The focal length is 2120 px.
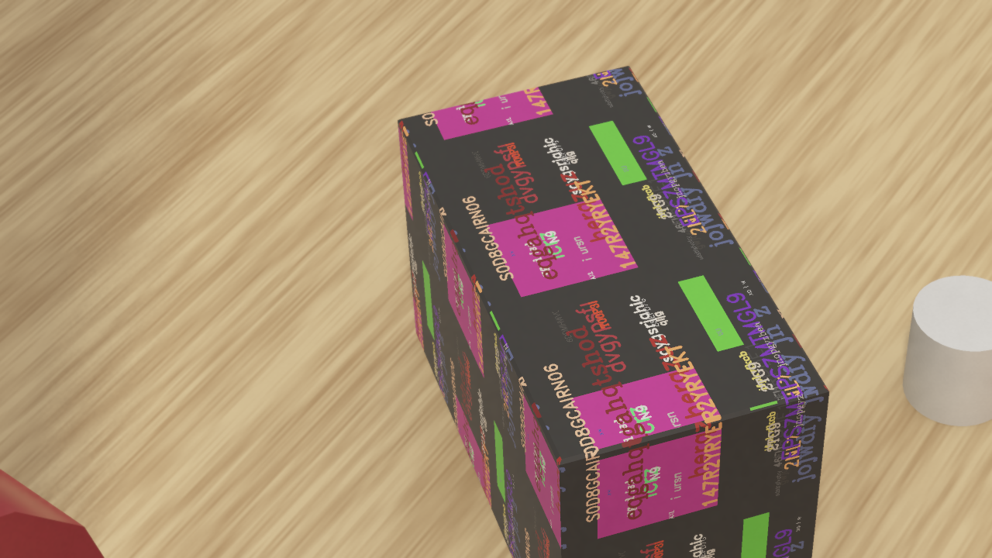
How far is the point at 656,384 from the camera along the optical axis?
1.518 ft

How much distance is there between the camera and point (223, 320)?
1.945ft

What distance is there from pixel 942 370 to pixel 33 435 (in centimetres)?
23.9

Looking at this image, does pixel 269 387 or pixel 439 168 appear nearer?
pixel 439 168

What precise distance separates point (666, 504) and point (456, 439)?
0.101 m

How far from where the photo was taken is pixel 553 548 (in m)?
0.475

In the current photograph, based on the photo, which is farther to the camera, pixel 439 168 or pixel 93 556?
pixel 439 168

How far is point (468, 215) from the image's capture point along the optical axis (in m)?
0.505

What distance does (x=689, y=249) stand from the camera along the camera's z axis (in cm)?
49.4

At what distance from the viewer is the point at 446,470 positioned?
550 mm

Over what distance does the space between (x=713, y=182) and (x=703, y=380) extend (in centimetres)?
17.3

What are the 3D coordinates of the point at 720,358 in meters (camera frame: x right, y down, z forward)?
(0.050, 0.018, 0.468)

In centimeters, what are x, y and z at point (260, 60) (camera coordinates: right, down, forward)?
(-7.6, -7.0, 67.8)

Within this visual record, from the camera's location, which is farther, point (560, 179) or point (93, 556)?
point (560, 179)

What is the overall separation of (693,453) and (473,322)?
0.069 meters

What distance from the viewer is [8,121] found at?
66.1cm

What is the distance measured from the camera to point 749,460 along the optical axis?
46.8 centimetres

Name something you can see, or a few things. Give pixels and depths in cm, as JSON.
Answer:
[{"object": "box", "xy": [605, 332], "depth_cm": 47.5}]
